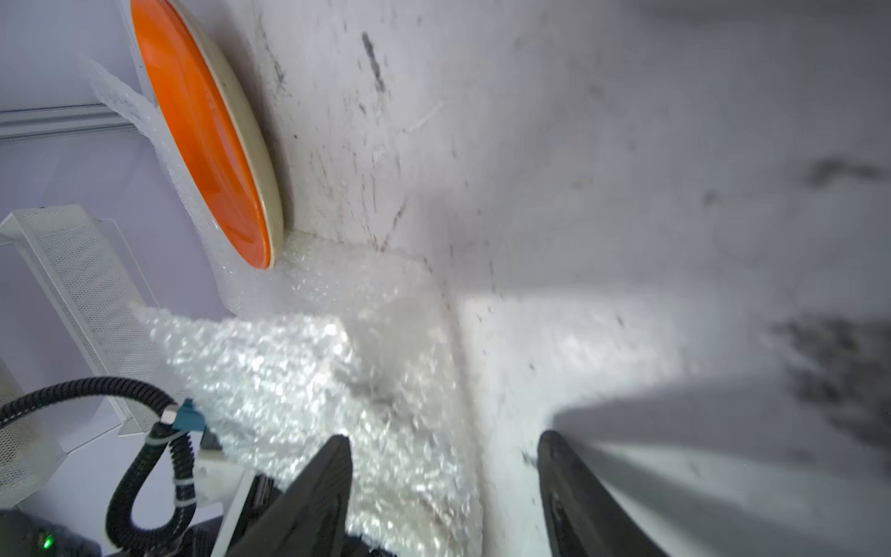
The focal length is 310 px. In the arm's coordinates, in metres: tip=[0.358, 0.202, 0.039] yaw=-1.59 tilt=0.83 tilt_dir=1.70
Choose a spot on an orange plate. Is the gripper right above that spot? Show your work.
Orange plate: at (203, 139)
Where the gripper would land: (500, 397)
Gap right in the picture ≈ -0.254 m
Gap up in the picture ≈ 0.048 m
Picture right, in the arm's axes = (cos(yaw), sin(yaw)) = (cos(-1.59), sin(-1.59)) = (-0.019, -1.000)
Picture up, in the arm's axes = (-sin(yaw), cos(yaw)) = (1.000, -0.019)
Move = gap right × picture right + gap up × picture up = -0.254 × (-0.019, -1.000) + 0.048 × (1.000, -0.019) = (0.053, 0.253) m
New position = tip + move = (0.358, 0.202) + (0.053, 0.253) = (0.411, 0.455) m
Distance to move = √(0.053² + 0.253²) = 0.258 m
Lined up (within 0.02 m)? 0.258 ≥ 0.02, so no
